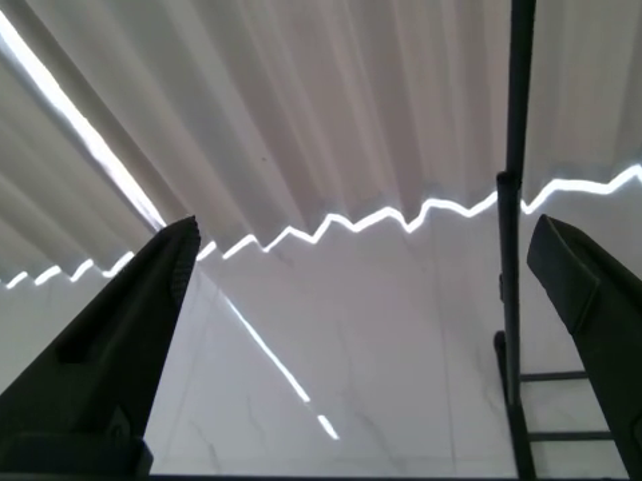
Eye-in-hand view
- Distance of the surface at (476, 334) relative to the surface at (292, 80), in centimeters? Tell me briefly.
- The real-world distance between the surface at (292, 80) and the surface at (476, 334) is approximately 85cm.
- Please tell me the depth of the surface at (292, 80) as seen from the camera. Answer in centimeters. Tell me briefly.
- The depth of the surface at (292, 80) is 117cm.
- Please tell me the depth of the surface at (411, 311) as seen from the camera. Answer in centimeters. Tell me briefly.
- Relative to the camera, the surface at (411, 311) sits at a depth of 128cm.
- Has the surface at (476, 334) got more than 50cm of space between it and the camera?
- yes
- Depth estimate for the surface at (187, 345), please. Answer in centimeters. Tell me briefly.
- The distance between the lens and the surface at (187, 345) is 144cm.
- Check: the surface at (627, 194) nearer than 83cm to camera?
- no
